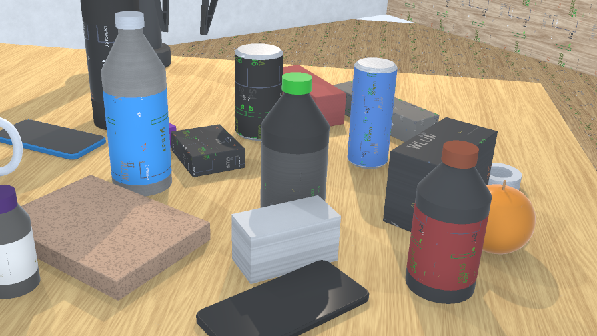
the can @ (372, 112) distance from the bottle @ (136, 110) - 28.2cm
Euclidean the spot at (1, 169)–the spot at (226, 304) - 34.4cm
point-to-point distance the spot at (5, 155)–the spot at (242, 254) - 40.7cm
distance camera to the can @ (372, 112) - 79.7cm
the bottle @ (136, 110) depth from viewpoint - 70.3cm
measured distance the spot at (75, 211) to the spot at (326, 199) - 27.8cm
the spot at (326, 199) depth value - 75.8cm
